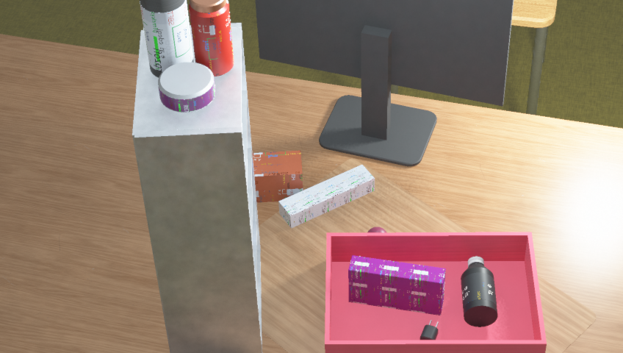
Compute the norm of the vector from the plug at [429, 332] to the box at [277, 175]. In m, please.
around 0.45 m
What width must the gripper clear to close on the bottle at [478, 294] (m)?
around 0.06 m
Need the bottle at [478, 294]'s length. In m, please.
around 0.14 m
depth from camera for the monitor
In m, please.
around 2.53 m
